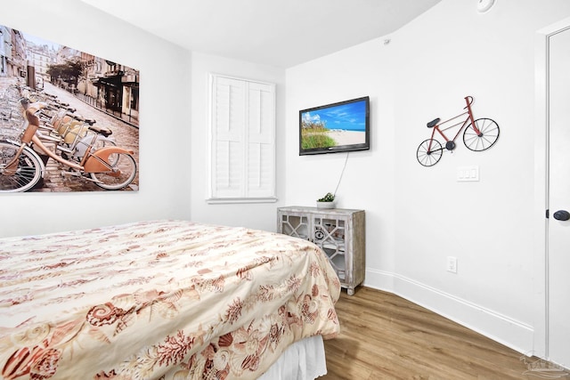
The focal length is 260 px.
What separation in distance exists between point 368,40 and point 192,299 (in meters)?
3.00

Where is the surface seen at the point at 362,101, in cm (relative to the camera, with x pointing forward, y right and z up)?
(276, 82, 93)

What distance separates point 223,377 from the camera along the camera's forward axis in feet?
2.89

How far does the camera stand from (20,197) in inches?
73.2

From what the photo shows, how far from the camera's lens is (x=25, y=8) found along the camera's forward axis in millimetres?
1848

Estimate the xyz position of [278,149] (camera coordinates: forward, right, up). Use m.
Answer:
(3.42, -0.09, 0.54)

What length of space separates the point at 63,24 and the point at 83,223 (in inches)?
61.9

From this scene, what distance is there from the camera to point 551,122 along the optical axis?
1.53 meters

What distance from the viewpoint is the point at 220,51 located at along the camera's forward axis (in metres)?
2.98

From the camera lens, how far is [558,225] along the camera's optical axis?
4.90 ft

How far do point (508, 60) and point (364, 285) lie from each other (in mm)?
2235

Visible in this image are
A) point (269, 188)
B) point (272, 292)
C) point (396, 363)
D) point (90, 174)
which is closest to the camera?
point (272, 292)

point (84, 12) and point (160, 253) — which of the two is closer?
point (160, 253)

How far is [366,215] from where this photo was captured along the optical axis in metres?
2.80

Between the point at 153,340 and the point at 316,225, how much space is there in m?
2.16

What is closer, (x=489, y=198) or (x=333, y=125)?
(x=489, y=198)

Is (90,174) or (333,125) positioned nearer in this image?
(90,174)

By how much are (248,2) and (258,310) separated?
238 centimetres

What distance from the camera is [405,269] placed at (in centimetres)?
247

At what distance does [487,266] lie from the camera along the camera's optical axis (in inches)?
72.9

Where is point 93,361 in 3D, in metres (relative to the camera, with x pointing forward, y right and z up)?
(0.59, -0.43, -0.39)

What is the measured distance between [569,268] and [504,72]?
4.18 feet

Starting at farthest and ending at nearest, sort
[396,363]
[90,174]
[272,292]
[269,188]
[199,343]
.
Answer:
[269,188] > [90,174] > [396,363] > [272,292] > [199,343]
